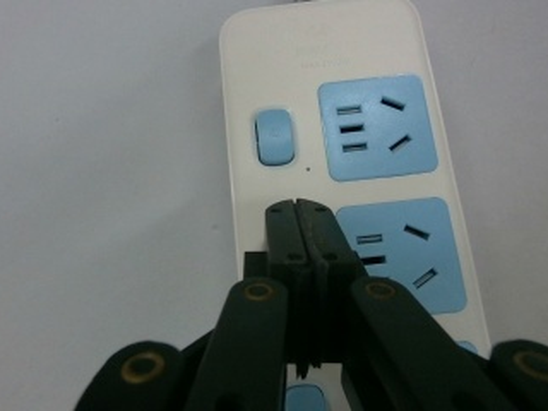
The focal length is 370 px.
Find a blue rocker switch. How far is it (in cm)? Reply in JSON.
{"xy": [274, 139], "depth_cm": 11.9}
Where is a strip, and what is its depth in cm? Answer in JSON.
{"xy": [279, 52], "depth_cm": 12.8}
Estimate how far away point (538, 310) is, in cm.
13.2
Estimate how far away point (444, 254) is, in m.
0.110
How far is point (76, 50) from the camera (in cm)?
16.7
